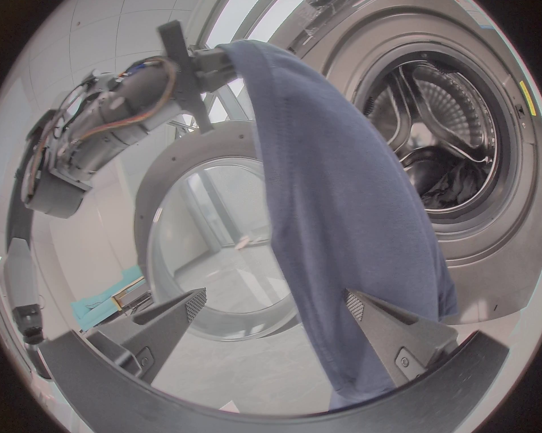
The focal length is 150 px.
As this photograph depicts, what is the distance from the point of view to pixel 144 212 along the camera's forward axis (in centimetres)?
23.4

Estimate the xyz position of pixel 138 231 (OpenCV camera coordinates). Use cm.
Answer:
(-26.7, 3.1, 23.3)

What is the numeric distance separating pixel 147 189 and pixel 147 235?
90 mm

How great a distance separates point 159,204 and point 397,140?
65.2 cm

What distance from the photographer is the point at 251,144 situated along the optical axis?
0.775 ft

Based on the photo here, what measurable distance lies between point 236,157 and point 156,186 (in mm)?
163

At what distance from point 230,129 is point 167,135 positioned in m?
3.469

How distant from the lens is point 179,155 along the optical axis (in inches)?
9.08

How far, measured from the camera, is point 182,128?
2.269 meters

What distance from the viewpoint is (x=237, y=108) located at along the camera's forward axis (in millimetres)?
1249

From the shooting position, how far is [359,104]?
0.185 meters

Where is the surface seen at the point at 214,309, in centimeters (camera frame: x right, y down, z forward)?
(-12.1, 19.9, 27.2)

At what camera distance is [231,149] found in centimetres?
23.6

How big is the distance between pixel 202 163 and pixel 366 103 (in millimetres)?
309

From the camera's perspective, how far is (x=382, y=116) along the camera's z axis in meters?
0.351

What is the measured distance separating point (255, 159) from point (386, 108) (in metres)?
0.477

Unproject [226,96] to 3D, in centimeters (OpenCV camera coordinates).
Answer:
(-45.9, -124.4, 122.2)

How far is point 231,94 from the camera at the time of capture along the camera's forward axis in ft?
4.071

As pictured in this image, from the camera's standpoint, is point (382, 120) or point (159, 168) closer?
point (159, 168)
